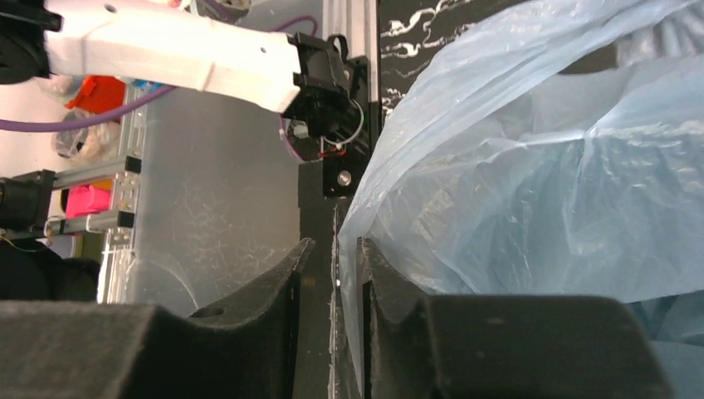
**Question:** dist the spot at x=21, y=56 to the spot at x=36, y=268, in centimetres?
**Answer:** 77.8 centimetres.

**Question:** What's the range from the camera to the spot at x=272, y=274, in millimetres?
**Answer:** 105 millimetres.

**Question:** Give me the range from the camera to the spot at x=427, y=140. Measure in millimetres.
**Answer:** 147 millimetres.

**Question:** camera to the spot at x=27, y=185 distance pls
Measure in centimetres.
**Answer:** 77.7 centimetres.

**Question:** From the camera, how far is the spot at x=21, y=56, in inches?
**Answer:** 9.5 inches.

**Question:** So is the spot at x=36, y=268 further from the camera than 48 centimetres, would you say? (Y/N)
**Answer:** Y.

